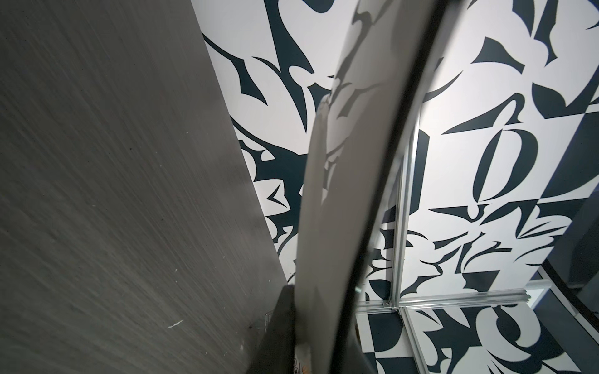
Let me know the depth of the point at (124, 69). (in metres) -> 0.218m
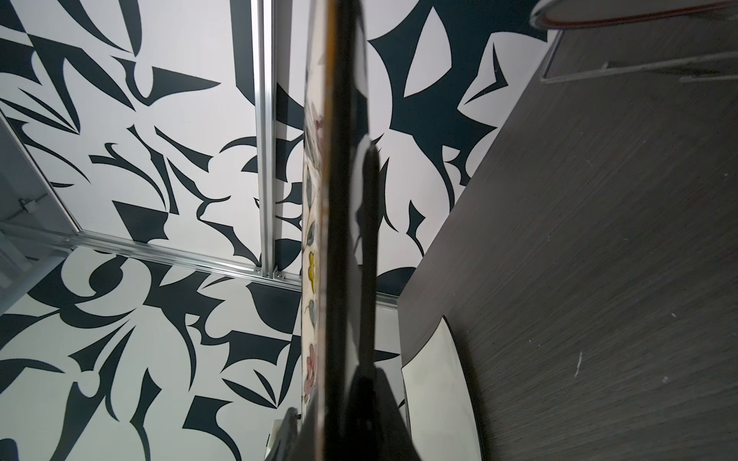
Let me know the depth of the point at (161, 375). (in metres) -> 0.572m
